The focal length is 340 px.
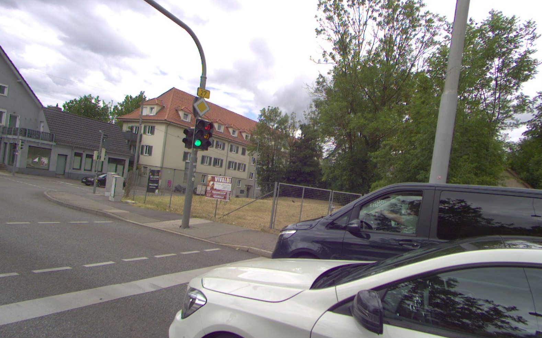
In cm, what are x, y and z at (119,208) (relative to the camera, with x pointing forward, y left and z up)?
(1293, 571, -146)

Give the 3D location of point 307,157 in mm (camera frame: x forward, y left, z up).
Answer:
(48228, -5264, 1515)

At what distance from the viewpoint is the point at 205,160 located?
55.5m

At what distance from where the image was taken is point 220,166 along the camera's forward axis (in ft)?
192

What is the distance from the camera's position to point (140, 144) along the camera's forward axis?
5055 cm

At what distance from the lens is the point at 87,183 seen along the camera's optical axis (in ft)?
112

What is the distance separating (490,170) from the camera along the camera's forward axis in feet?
34.9

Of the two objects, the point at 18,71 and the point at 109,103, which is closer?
the point at 18,71

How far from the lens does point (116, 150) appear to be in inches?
1671

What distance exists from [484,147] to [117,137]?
141 feet

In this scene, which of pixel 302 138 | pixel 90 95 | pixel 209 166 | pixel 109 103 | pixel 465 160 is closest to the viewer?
pixel 465 160

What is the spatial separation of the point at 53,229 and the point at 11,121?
37036 millimetres

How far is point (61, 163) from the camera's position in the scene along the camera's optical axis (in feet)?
123

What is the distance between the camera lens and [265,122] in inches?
1662

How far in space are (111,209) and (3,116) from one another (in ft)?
108

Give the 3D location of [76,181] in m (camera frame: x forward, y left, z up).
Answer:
(37.54, 21.10, -1.32)

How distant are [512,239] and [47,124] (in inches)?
1730

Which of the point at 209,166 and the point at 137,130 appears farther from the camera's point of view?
the point at 209,166

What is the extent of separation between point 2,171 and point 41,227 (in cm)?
3212

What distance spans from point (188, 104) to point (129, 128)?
31.6 feet

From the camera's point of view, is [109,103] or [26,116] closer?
[26,116]

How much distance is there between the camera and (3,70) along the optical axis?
36.0m

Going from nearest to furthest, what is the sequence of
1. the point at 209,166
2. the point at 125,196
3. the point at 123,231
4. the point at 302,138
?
the point at 123,231 < the point at 125,196 < the point at 302,138 < the point at 209,166
